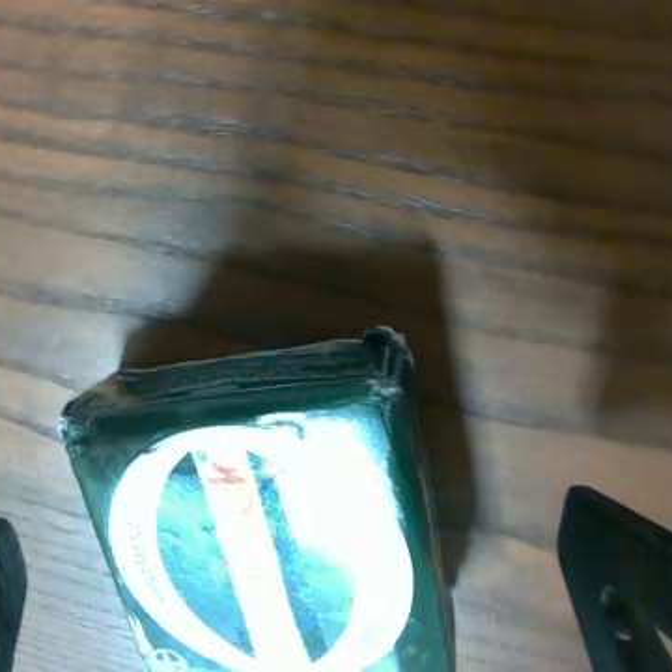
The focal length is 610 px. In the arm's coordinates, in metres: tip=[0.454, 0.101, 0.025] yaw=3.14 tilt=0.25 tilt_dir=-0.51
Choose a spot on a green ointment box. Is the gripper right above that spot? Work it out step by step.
Green ointment box: at (249, 467)
Where the gripper would land: (278, 531)
Error right in the image ~ -0.005 m
Error up in the image ~ 0.011 m
Image right, in the arm's axes = (cos(yaw), sin(yaw)) = (cos(3.14), sin(3.14)) = (-1.000, 0.002)
Image up, in the arm's axes = (-sin(yaw), cos(yaw)) = (-0.002, -1.000)
Move = error right * image right + error up * image up = -0.005 * (-1.000, 0.002) + 0.011 * (-0.002, -1.000) = (0.005, -0.011) m
Goal = tip + move = (0.454, 0.101) + (0.005, -0.011) = (0.459, 0.090) m
Length of the move = sqrt(0.005**2 + (-0.011)**2) = 0.012 m
Lined up (within 0.02 m)? 0.012 < 0.02, so yes
